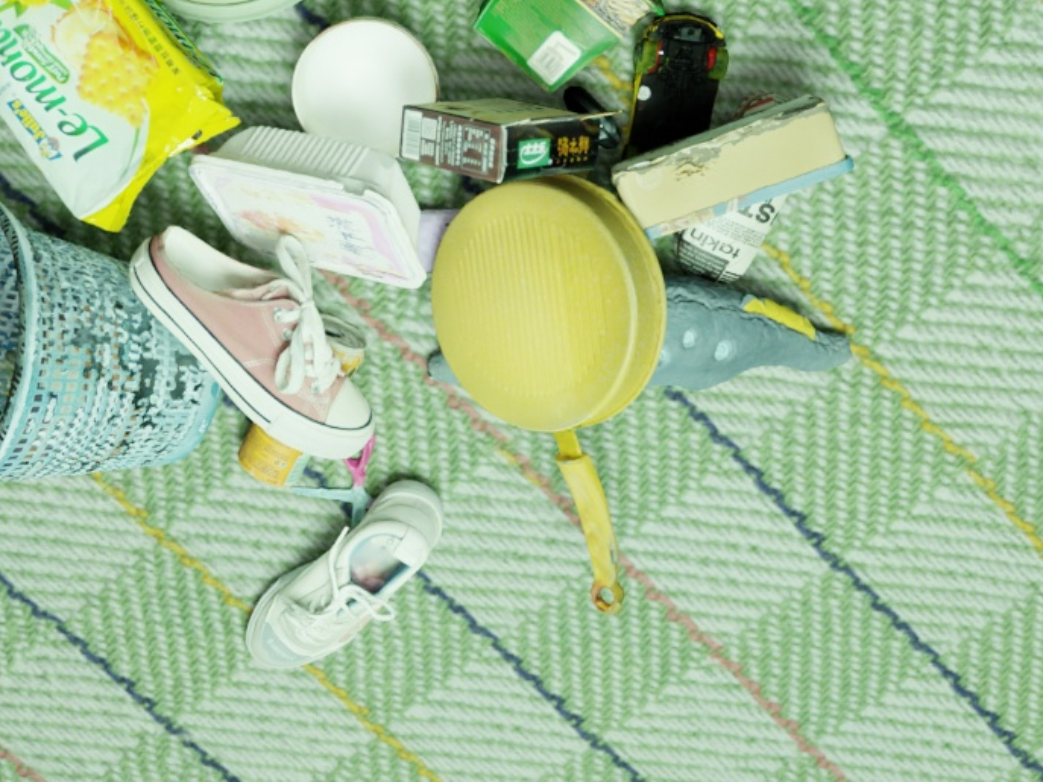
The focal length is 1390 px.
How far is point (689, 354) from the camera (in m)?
1.090
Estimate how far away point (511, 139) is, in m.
1.008
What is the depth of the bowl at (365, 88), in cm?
109.1
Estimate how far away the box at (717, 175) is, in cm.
104.7
